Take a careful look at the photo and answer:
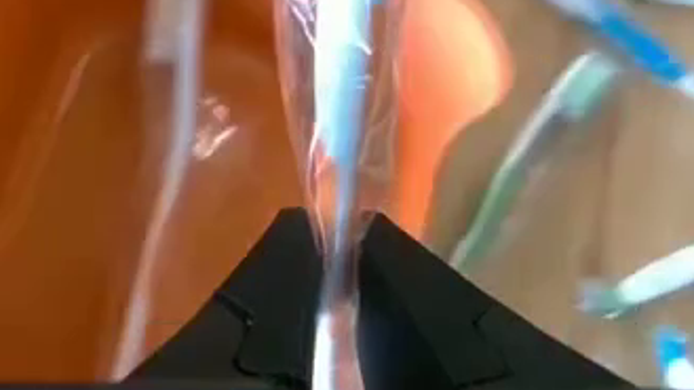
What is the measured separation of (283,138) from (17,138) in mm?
93

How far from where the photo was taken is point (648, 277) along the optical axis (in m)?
0.311

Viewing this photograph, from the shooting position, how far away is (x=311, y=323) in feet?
0.236

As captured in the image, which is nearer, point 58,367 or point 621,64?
point 58,367

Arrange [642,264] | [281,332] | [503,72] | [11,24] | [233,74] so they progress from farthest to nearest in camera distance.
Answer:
[642,264]
[233,74]
[503,72]
[11,24]
[281,332]

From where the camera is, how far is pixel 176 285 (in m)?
0.219

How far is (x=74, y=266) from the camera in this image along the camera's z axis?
21.6 cm

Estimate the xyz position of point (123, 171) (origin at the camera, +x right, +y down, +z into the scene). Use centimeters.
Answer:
(-7.6, -0.8, 22.4)

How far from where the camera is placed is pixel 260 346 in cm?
6.5

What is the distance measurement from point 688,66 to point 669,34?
1.7 centimetres

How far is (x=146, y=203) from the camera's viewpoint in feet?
0.717

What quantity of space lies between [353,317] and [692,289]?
0.880ft

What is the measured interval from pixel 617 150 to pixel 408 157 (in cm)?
12.8

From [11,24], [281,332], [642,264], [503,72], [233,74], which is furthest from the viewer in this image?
[642,264]

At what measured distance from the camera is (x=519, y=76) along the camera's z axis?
304 millimetres

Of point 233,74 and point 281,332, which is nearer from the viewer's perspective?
point 281,332

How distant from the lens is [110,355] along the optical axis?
0.698 feet

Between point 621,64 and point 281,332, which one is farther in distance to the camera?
point 621,64

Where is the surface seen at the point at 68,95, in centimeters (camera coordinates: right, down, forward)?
(-9.3, -3.3, 21.8)

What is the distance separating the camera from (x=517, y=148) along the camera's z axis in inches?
11.63

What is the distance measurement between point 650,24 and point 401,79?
172mm

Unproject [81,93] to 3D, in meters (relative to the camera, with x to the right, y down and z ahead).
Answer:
(-0.090, -0.034, 0.220)

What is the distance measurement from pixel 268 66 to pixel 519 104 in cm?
11.5
